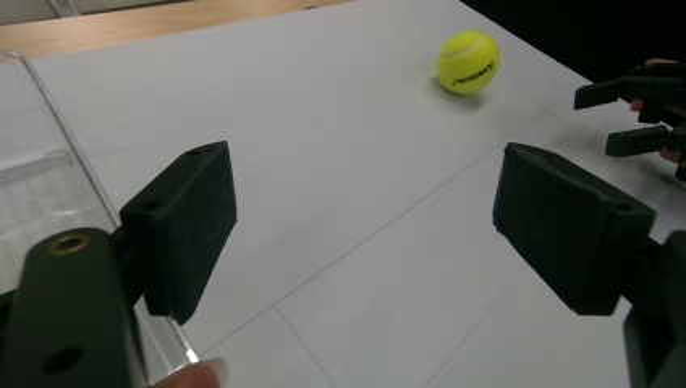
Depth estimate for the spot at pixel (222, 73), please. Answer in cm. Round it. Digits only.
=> 34
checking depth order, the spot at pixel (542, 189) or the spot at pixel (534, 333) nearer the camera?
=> spot at pixel (542, 189)
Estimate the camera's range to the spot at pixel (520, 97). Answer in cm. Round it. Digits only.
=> 44
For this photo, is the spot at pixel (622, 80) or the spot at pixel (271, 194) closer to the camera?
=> spot at pixel (271, 194)
